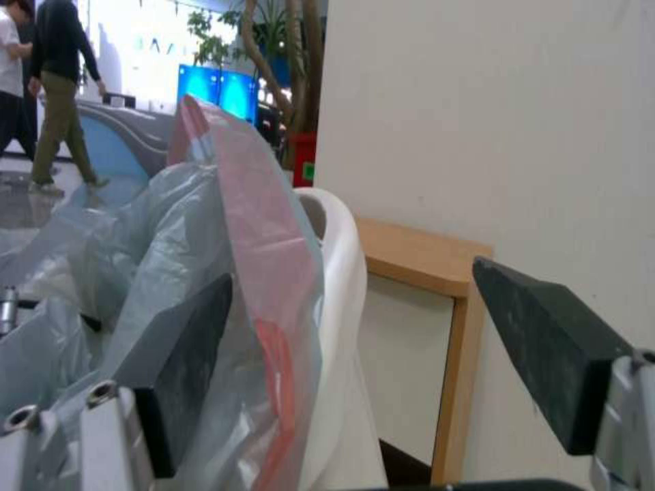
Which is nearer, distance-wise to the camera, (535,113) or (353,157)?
(535,113)

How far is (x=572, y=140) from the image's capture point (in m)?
0.585

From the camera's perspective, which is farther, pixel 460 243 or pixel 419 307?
pixel 460 243

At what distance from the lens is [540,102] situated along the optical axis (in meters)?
0.603

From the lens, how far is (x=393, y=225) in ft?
2.386

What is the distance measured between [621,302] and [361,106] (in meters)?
0.572

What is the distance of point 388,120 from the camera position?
0.741 metres

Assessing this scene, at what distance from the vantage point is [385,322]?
399 millimetres

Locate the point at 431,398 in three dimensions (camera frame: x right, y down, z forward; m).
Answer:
(0.119, 0.130, 0.382)

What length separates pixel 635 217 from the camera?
1.823 feet

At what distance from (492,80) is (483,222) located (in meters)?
0.207

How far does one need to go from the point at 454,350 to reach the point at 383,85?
520 millimetres

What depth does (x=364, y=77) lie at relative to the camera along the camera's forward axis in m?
0.761

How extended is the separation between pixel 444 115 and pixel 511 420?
0.490 m

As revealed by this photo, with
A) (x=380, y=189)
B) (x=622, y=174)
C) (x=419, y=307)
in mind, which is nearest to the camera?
(x=419, y=307)

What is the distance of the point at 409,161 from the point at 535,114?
9.48 inches

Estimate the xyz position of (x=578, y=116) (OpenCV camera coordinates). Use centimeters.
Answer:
(43.9, -17.3, 57.9)

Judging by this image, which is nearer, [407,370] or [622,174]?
[407,370]

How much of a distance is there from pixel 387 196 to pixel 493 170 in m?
0.220

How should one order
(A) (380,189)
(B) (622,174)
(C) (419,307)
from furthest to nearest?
1. (A) (380,189)
2. (B) (622,174)
3. (C) (419,307)

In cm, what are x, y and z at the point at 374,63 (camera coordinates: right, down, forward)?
(10.4, -31.2, 74.4)

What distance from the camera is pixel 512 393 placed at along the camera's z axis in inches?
26.48

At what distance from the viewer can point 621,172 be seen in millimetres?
558
